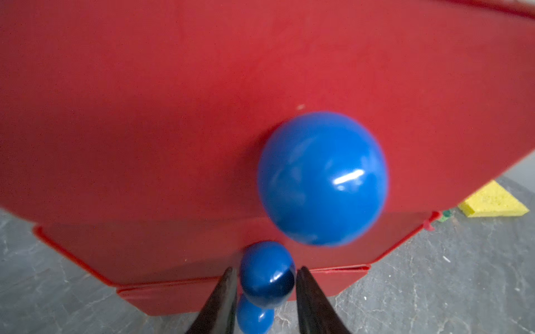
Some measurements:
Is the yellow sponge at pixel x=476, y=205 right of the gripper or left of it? right
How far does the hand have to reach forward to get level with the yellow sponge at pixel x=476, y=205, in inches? 7.4 in
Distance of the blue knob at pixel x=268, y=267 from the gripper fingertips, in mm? 8 mm
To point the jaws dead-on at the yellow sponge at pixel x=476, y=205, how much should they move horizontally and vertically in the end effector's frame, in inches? right: 13.7 in, down: 4.1 in
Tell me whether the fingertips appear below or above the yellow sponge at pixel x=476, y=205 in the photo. below
